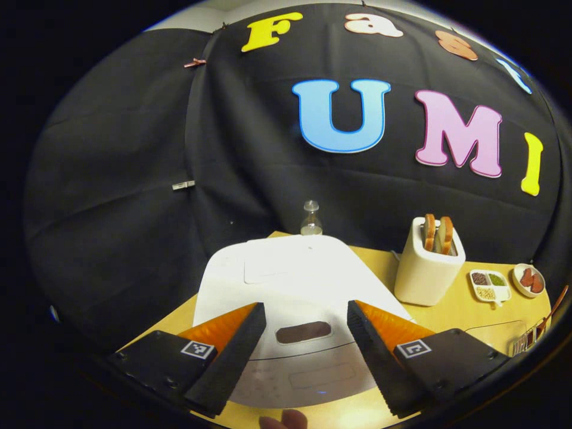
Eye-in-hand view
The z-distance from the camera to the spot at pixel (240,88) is 58.7cm.
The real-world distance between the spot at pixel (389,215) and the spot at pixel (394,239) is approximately 11.2cm.
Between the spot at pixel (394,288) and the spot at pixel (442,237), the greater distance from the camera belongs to the spot at pixel (394,288).
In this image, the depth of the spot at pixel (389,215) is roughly 58.0cm.
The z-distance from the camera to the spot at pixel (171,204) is 73.2cm.
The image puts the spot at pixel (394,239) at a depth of 60.3cm.
